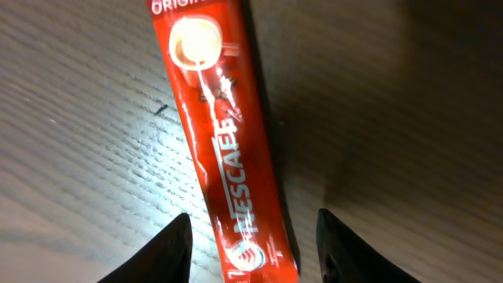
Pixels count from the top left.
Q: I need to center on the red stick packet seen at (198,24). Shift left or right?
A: left
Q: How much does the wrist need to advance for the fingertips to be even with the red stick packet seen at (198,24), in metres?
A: 0.018 m
